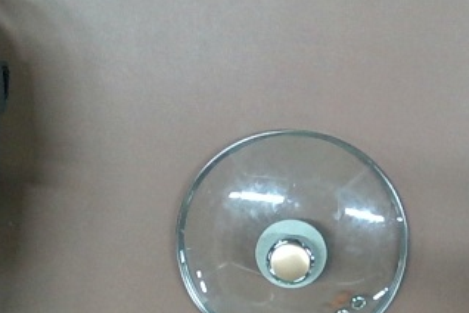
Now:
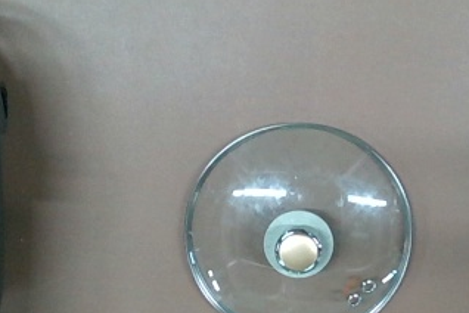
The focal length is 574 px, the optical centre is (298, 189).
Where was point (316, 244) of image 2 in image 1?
[309, 255]
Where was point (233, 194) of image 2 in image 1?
[230, 196]
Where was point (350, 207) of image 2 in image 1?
[347, 220]
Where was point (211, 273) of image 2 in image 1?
[200, 274]
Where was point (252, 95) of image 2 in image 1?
[258, 98]
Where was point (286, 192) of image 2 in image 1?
[283, 200]
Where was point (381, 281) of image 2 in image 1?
[371, 298]
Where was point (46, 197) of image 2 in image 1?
[39, 182]
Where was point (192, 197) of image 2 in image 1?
[187, 196]
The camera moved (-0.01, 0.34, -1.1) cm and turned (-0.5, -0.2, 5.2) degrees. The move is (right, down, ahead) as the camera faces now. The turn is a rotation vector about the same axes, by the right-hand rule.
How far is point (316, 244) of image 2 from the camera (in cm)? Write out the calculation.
Match in image 1: (309, 255)
Lens distortion: small
With the camera's turn undone = (309, 255) rotated by (0.5, 0.2, -5.2) degrees = (317, 249)
Parallax in y = 249 - 244 = 5 px, too small to triangulate
Estimated depth ≈ 55.3 cm
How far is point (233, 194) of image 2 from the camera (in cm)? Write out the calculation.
Match in image 1: (230, 196)
Lens distortion: small
With the camera's turn undone = (230, 196) rotated by (0.5, 0.2, -5.2) degrees = (233, 197)
Parallax in y = 197 - 194 = 3 px, too small to triangulate
Estimated depth ≈ 60.0 cm
